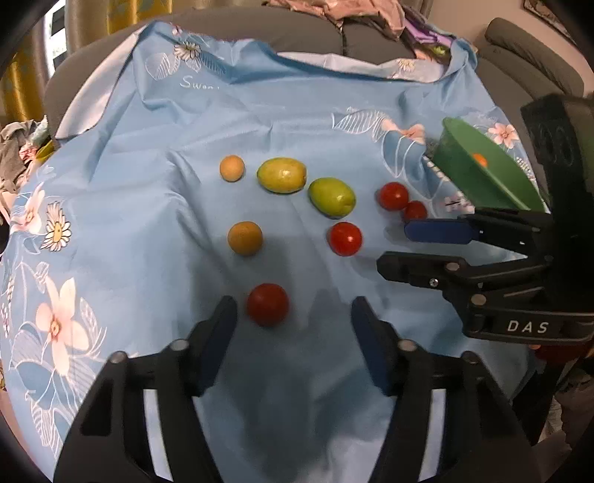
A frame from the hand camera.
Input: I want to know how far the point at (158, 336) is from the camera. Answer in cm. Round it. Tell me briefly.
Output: About 13 centimetres from the camera.
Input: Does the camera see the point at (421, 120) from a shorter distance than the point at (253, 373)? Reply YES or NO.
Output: NO
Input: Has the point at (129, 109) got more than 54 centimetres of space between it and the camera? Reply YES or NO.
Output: NO
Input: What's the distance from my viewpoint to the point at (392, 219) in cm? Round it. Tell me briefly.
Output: It's 21 centimetres away.
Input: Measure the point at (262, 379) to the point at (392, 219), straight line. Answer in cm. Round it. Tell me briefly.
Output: Best guess: 18 centimetres.
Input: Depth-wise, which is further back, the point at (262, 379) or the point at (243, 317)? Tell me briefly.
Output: The point at (243, 317) is farther.
